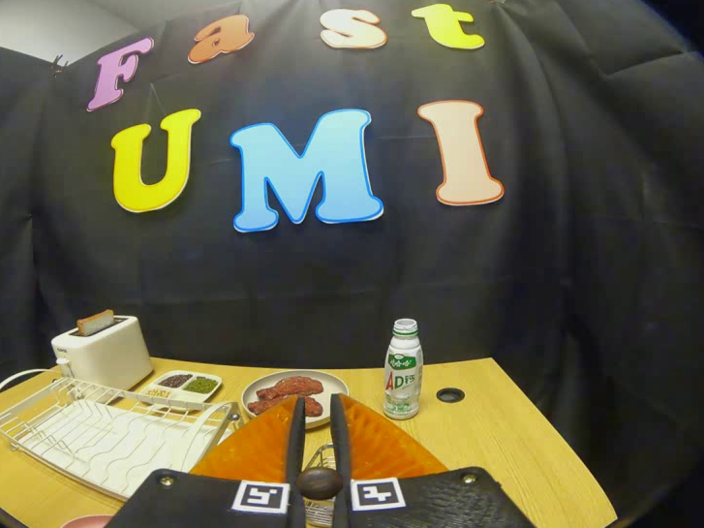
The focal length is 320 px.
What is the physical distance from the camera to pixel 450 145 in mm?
661

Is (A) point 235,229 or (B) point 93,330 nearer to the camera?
(B) point 93,330

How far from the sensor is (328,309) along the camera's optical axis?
2.316ft

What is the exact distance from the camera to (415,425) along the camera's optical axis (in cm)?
44.5

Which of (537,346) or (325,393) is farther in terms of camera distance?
(537,346)

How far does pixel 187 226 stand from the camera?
704mm

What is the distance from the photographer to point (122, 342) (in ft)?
1.76

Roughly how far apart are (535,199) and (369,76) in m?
0.52

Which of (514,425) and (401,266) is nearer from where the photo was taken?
(514,425)

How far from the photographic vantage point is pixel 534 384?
2.326ft

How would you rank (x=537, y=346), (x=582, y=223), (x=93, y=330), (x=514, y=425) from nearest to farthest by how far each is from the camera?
1. (x=514, y=425)
2. (x=93, y=330)
3. (x=582, y=223)
4. (x=537, y=346)

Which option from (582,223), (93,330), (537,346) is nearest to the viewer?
(93,330)

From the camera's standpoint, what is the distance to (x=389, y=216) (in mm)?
681

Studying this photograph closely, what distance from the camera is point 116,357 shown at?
1.664 feet

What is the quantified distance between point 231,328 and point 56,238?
74.1cm

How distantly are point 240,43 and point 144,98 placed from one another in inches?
13.54

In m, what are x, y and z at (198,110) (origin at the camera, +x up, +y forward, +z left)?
(0.473, 0.677, 0.394)

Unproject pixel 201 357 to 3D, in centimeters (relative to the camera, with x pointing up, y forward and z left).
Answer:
(-28.0, 73.2, 38.9)

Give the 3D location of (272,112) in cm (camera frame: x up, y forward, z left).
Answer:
(42.3, 67.2, 18.2)

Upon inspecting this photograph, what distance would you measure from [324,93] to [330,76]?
0.07 m

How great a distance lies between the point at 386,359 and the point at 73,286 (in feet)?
3.22

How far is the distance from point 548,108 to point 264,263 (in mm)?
890

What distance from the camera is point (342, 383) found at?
0.57 metres
